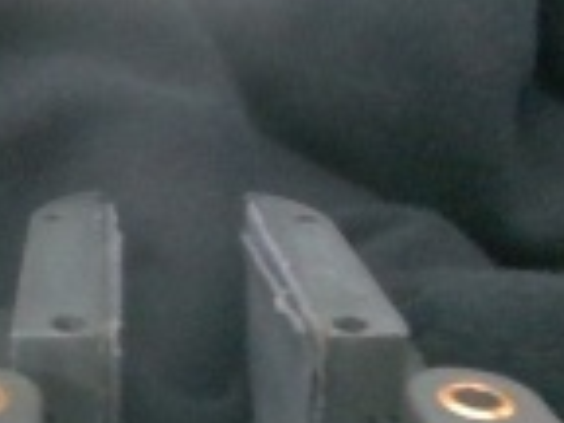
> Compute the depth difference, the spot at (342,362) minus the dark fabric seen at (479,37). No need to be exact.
-0.06 m, approximately.
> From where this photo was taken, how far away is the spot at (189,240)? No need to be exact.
Around 0.11 m.
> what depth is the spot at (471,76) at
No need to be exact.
I'd estimate 0.14 m.
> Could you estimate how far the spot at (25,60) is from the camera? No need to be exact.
It's roughly 0.12 m from the lens.
